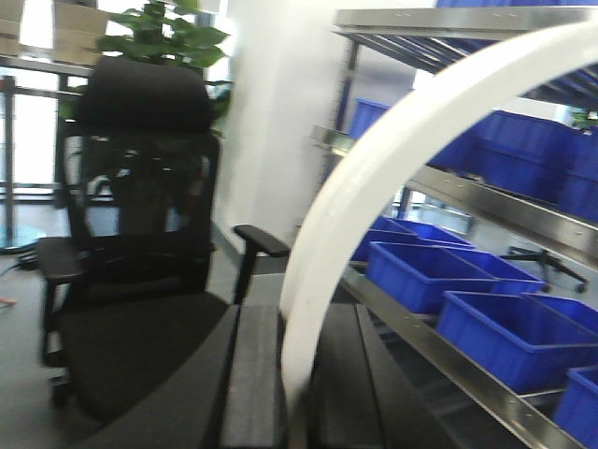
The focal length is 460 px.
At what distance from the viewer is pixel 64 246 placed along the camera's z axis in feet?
3.851

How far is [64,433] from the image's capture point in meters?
1.401

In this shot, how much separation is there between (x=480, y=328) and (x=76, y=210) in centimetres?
126.5

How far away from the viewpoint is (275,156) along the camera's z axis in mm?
2347

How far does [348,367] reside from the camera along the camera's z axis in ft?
0.280

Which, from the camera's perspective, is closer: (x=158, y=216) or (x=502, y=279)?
(x=158, y=216)

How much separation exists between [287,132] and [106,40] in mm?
941

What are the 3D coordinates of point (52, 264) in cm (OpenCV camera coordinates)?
(-53.9, 13.9, 108.8)

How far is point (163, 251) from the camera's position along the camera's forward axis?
1.469m

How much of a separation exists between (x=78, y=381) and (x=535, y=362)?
121.9 cm

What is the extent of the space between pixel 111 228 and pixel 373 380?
4.630 feet

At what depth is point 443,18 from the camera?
1582 mm

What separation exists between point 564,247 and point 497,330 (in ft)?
1.083

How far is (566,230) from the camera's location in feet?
4.142

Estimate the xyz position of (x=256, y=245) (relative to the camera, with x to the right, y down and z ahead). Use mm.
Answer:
(-99, 127, 1419)

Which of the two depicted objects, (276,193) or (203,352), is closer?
(203,352)

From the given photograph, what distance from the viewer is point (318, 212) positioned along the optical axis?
3.77 inches

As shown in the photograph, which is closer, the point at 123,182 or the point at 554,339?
the point at 123,182

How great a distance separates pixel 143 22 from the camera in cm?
234.1

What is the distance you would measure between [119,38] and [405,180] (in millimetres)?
2459

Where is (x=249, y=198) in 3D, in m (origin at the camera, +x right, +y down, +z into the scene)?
(-0.210, -0.023, 2.455)

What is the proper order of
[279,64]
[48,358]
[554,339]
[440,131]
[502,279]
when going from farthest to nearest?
[279,64], [502,279], [554,339], [48,358], [440,131]

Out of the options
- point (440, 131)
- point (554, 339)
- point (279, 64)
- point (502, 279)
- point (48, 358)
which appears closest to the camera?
point (440, 131)
